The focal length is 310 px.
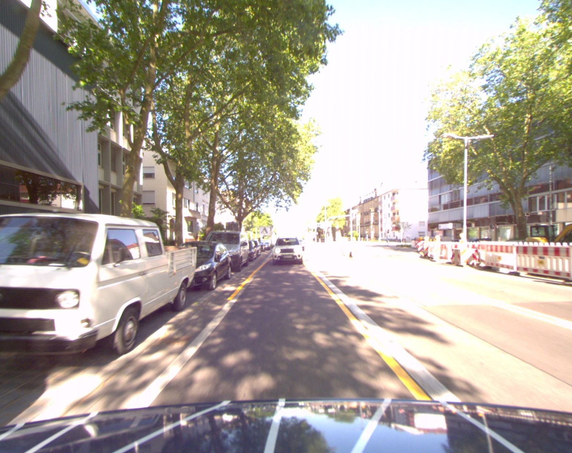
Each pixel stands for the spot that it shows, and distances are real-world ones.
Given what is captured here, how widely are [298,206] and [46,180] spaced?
22.3 meters

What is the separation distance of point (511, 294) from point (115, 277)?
902 cm

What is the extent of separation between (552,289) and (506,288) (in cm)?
110

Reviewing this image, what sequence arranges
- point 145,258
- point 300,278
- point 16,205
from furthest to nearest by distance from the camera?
point 16,205
point 300,278
point 145,258

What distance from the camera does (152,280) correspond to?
16.4 feet

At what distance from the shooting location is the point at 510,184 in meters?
29.9

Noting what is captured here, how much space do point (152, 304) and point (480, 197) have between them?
5425cm

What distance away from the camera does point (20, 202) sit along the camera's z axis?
47.1 feet

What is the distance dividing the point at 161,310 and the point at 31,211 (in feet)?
45.8

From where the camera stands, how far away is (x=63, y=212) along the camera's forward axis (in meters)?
17.1

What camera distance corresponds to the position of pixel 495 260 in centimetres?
1210

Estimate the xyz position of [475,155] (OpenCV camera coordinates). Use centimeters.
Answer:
(2217, -819, 3756)

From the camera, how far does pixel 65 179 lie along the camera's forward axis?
17.4 meters

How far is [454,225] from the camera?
173 ft

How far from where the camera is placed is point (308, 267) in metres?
16.7

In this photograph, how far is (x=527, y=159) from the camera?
2913 cm

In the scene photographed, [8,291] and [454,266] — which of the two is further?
[454,266]

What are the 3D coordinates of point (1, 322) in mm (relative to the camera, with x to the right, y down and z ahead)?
(-2889, 970, 3075)

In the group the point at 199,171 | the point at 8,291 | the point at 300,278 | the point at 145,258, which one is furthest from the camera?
the point at 199,171

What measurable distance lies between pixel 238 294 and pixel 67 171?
14568 millimetres

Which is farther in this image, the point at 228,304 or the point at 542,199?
the point at 542,199

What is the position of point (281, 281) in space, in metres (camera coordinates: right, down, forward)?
(-0.23, 2.11, 11.93)

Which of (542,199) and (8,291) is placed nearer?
(8,291)
